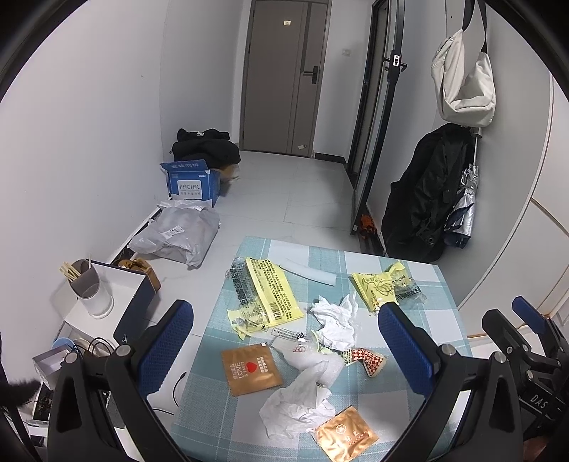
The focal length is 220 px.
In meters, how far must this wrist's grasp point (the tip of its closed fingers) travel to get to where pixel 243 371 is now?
0.15

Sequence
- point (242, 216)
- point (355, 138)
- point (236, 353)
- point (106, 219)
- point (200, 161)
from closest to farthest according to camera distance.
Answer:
point (236, 353) < point (106, 219) < point (200, 161) < point (242, 216) < point (355, 138)

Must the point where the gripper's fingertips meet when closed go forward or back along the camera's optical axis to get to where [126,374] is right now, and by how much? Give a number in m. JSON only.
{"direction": "back", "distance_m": 0.084}

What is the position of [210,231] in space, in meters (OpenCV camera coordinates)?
(-0.334, -0.047, 0.958)

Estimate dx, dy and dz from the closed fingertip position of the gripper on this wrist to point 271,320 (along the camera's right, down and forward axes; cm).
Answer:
(-1.6, 6.5, 14.0)

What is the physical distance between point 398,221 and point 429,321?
356mm

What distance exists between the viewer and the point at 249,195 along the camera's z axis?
1410 millimetres

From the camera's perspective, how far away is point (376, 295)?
0.990 feet

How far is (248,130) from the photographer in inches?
84.25

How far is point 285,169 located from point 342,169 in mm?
606

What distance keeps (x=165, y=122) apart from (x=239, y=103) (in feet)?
4.17

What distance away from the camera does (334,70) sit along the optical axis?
64.55 inches

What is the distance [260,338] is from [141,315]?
0.48 m

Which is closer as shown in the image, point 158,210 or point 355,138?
point 158,210

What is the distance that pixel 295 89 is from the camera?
182.4 cm

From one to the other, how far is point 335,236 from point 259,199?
0.55 meters

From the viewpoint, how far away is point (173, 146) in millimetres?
966

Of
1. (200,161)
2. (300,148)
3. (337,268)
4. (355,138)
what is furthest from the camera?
(300,148)

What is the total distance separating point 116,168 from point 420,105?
4.213 ft

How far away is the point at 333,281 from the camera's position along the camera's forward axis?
33.7 centimetres

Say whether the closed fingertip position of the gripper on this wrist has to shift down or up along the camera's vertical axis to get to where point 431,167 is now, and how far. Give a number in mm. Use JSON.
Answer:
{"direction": "up", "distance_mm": 218}

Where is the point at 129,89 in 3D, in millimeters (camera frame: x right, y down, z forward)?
(-651, -646, 572)

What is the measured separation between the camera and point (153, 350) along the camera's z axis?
6.3 centimetres

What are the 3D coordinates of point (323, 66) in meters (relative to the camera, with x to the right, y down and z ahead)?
(0.393, -1.741, 1.632)

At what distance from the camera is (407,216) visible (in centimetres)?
52.4

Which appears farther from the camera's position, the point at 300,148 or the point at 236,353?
the point at 300,148

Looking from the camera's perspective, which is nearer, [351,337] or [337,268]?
[351,337]
